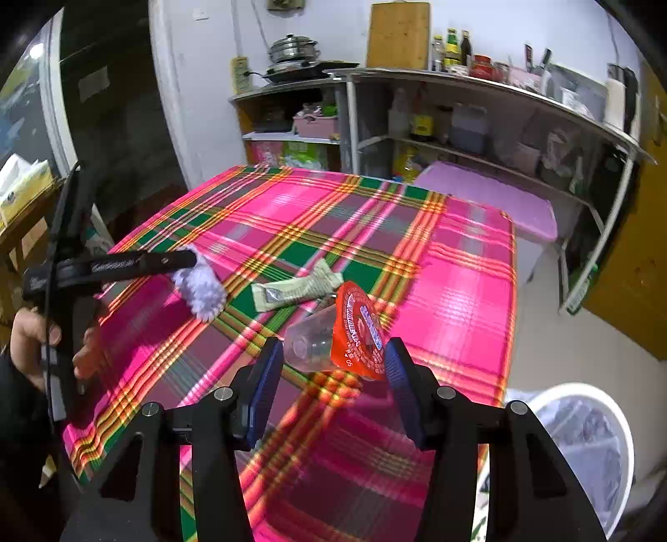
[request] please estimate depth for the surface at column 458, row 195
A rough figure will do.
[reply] 0.73 meters
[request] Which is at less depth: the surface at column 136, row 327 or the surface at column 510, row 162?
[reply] the surface at column 136, row 327
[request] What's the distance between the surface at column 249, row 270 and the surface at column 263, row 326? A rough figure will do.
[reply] 0.08 meters
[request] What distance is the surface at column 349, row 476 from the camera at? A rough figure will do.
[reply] 0.12 meters
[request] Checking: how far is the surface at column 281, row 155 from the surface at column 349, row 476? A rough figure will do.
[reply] 1.40 meters
